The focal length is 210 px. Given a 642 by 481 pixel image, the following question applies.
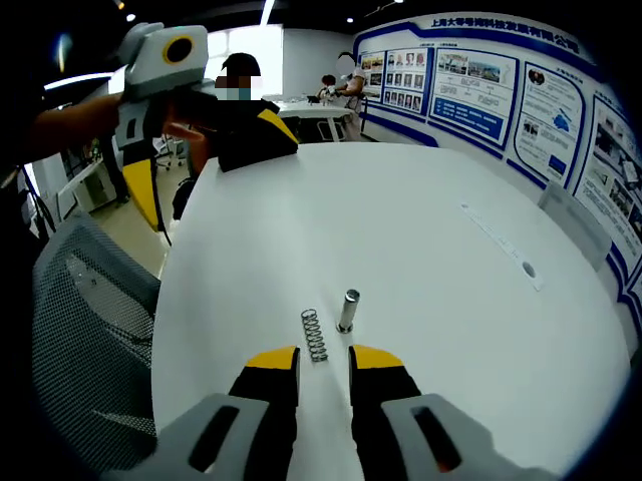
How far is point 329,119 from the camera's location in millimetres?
1855

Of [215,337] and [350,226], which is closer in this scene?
[215,337]

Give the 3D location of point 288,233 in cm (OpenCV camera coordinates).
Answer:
(-5.3, -2.1, 30.7)

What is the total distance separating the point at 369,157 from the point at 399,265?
44.0 centimetres

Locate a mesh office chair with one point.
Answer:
[91, 332]

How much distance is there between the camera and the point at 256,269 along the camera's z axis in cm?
25.3

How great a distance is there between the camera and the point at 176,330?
0.179 metres

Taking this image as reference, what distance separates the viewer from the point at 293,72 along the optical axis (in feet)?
10.521

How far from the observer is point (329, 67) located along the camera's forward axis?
3281 mm

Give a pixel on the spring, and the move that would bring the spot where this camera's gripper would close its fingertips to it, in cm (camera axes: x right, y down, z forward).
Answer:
(316, 334), offset (-1.2, 2.0, 6.4)

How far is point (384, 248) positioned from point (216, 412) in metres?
0.278

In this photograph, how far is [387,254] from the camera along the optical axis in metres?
0.282

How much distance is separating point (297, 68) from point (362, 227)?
4678 mm

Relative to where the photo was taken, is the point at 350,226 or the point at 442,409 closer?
the point at 442,409

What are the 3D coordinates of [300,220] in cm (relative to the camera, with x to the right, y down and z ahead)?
(-3.8, -4.3, 33.1)

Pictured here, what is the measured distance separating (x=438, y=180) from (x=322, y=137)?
205.5 cm

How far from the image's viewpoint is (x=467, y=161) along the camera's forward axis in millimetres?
751

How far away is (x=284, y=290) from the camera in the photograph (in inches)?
9.17

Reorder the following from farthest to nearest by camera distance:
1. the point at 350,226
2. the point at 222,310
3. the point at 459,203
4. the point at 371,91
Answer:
the point at 371,91 > the point at 459,203 > the point at 350,226 > the point at 222,310
